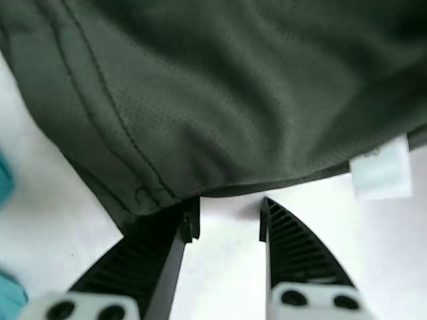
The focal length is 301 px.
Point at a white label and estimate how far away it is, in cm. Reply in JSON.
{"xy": [380, 174], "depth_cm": 11.3}
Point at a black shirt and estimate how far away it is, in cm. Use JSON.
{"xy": [234, 87], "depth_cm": 10.0}
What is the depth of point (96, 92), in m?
0.097
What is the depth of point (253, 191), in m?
0.117
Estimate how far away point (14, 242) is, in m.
0.126
